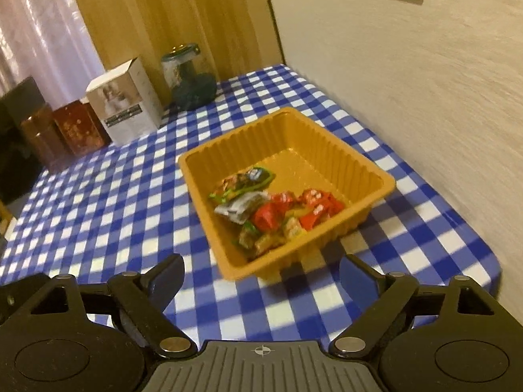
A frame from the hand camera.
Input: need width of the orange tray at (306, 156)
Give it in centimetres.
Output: 21.0 centimetres
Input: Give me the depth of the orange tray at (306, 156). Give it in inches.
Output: 18.7 inches
